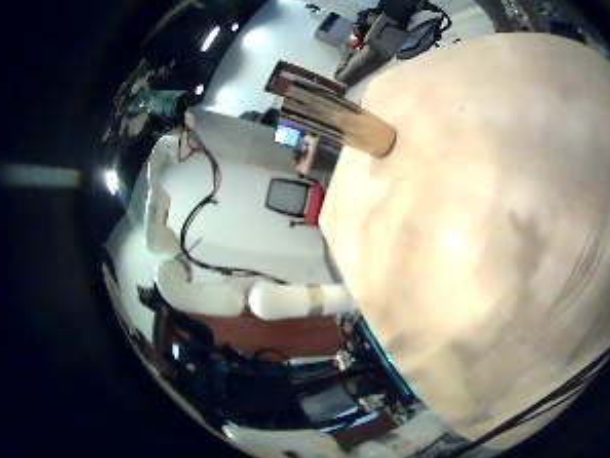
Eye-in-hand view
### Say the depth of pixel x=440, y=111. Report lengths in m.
Roughly 0.162 metres.

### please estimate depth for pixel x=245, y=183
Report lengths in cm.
Estimated at 248.5 centimetres.

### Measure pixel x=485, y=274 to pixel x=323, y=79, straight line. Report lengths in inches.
About 164.6 inches, straight-line.

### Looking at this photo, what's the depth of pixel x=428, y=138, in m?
Pixel x=428, y=138 sits about 0.201 metres away.

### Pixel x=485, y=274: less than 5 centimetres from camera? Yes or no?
no

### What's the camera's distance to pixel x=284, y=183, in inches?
Somewhere near 76.2 inches.

